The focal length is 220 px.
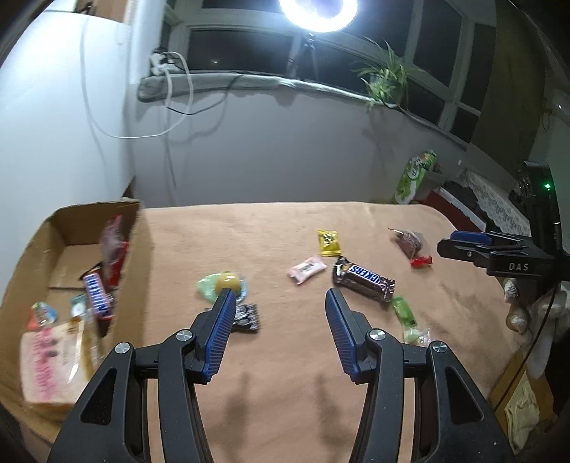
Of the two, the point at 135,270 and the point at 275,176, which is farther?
the point at 275,176

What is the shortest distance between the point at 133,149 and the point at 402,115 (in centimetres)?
97.4

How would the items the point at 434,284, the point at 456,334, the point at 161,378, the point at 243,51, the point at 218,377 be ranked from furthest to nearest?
1. the point at 243,51
2. the point at 434,284
3. the point at 456,334
4. the point at 218,377
5. the point at 161,378

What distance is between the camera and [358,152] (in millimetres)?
751

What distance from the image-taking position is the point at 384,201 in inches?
37.99

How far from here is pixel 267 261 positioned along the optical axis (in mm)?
258

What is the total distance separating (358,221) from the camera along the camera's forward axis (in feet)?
1.152

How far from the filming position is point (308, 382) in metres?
0.158

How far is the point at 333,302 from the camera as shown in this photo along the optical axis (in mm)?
100

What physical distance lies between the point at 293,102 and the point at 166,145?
0.419m

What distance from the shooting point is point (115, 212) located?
0.675 ft

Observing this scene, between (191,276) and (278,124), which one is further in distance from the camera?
(278,124)

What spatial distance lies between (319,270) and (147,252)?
202 millimetres

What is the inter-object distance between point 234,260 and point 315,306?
0.105m

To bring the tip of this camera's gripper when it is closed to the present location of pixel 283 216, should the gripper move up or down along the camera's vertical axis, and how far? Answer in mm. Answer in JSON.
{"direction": "up", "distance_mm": 67}

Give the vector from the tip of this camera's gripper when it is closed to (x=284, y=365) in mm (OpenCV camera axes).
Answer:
(3, 78, 38)

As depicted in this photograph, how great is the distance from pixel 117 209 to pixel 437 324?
42.1 cm

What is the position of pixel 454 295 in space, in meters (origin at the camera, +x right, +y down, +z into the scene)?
(0.273, 0.091, 0.255)

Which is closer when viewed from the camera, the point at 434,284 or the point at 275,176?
the point at 434,284

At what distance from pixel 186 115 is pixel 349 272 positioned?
2.000 ft

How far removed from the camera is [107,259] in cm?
17.4

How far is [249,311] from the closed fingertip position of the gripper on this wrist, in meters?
0.084

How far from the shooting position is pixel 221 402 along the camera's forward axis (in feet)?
0.439

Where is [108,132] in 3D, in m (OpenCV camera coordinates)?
(-0.433, -0.264, 0.374)

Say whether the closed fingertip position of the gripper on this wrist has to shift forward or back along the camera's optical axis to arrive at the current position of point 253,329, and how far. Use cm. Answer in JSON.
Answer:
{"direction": "forward", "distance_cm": 5.7}

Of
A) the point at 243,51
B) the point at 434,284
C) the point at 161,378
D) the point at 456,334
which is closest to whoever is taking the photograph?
the point at 161,378

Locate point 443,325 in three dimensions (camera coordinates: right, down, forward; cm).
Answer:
(21.5, 11.7, 21.3)
